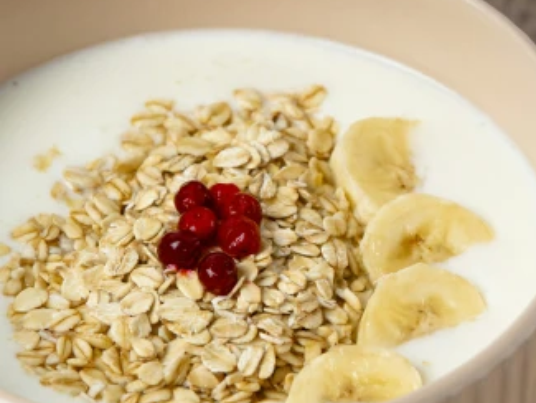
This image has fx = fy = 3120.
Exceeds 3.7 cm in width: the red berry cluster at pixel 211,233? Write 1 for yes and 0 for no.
0
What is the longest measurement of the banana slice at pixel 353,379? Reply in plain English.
The span of the banana slice at pixel 353,379 along its longest direction is 2.5 cm.
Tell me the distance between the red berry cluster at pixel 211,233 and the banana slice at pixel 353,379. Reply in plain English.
Taking depth into account, the red berry cluster at pixel 211,233 and the banana slice at pixel 353,379 are 4.4 cm apart.
